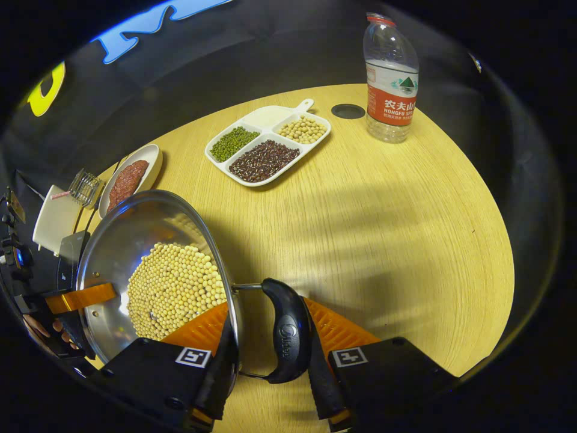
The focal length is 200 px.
Measured in 3D, the distance from pixel column 223, row 293 to the divided tray seen at column 270, row 145 is 8.3 inches.
As for the divided tray seen at column 270, row 145 and pixel column 163, row 135, the farther away is pixel column 163, row 135.
The distance from the camera to pixel column 222, row 205 exceeds that to pixel column 365, row 276 by 3.0 inches.
Pixel column 327, row 288 appears at a camera distance of 6.0 inches.
In the depth comparison of pixel column 264, row 95 and pixel column 121, row 277, the closer one is pixel column 121, row 277.
